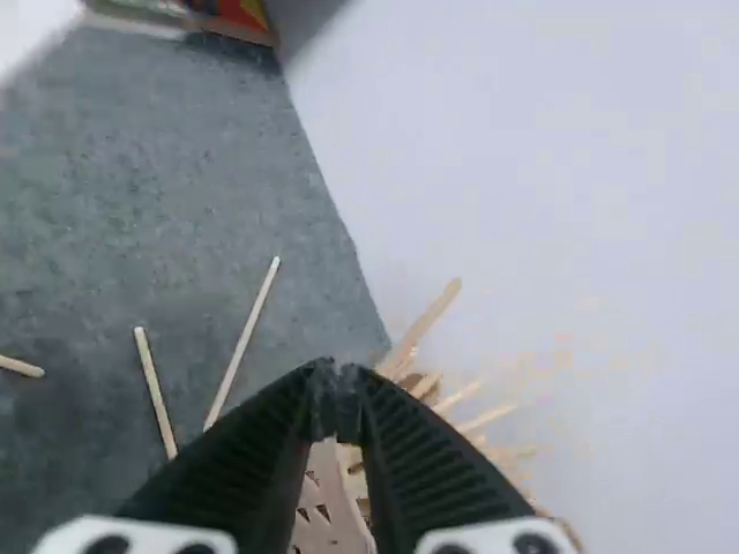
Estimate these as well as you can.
1. how far is it the pale wall at (554, 173) to the spot at pixel (558, 485)
The estimated distance from the spot at pixel (558, 485) to the pale wall at (554, 173) is 24.0 cm.
2. What's the depth of the basket at (336, 499) in this frame?
The distance from the camera to the basket at (336, 499) comes out to 20.5 cm.
3. What depth would a depth sensor at the camera report for the pale wall at (554, 173)?
The pale wall at (554, 173) lies at roughly 38.5 cm from the camera.
4. please estimate depth for the spot at pixel (411, 487)
The spot at pixel (411, 487) lies at roughly 8.9 cm from the camera.
5. Work out how far the spot at pixel (558, 485) is from the camera's viewpoint.
The depth at the spot at pixel (558, 485) is 40.7 cm.
6. What's the depth to the spot at pixel (158, 245)?
The photo places the spot at pixel (158, 245) at a depth of 37.8 cm.
